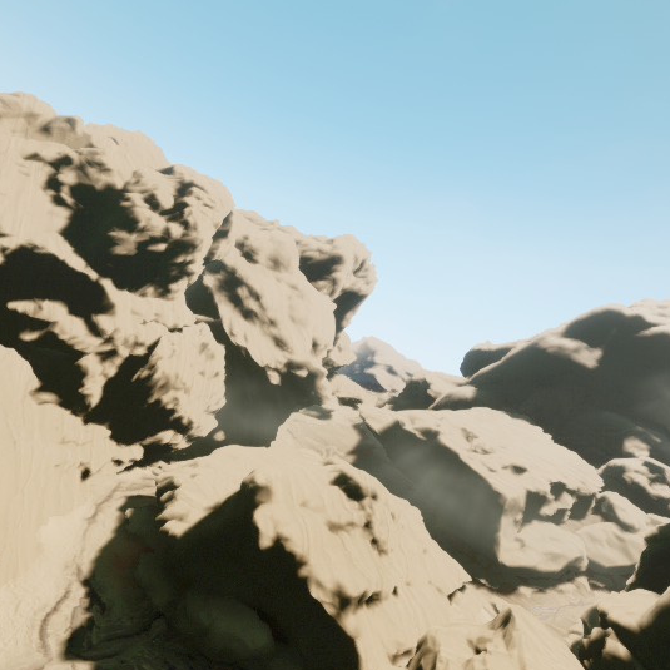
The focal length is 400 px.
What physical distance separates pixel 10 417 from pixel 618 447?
86.8 m

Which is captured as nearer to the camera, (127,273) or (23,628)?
(23,628)

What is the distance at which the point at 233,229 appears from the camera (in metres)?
60.1

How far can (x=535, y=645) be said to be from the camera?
19.4m

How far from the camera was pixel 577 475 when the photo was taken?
60311 mm

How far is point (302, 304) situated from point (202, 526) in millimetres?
50297

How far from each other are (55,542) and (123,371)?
18.1 meters

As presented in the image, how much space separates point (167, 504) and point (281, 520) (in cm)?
1191

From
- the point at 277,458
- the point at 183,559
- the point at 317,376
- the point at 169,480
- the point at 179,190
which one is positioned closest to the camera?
the point at 183,559

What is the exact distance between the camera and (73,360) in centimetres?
4203

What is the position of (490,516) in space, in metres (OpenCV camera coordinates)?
(19.67, 23.18, 52.96)

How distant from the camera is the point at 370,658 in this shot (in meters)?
25.8

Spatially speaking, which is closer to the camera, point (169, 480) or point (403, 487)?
point (169, 480)

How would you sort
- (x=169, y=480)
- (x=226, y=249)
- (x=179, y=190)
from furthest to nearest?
1. (x=226, y=249)
2. (x=179, y=190)
3. (x=169, y=480)

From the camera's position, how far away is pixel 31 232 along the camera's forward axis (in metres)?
42.2

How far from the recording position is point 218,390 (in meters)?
59.2

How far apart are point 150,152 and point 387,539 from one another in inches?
2740

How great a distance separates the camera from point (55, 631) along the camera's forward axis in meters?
24.3

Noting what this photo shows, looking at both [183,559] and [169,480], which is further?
[169,480]

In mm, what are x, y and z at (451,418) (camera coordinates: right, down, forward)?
(19132, 13903, 68140)

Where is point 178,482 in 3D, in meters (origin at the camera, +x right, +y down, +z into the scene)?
(-14.72, 13.79, 36.95)

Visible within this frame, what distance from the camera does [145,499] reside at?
1636 inches

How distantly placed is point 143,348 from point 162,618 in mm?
27210
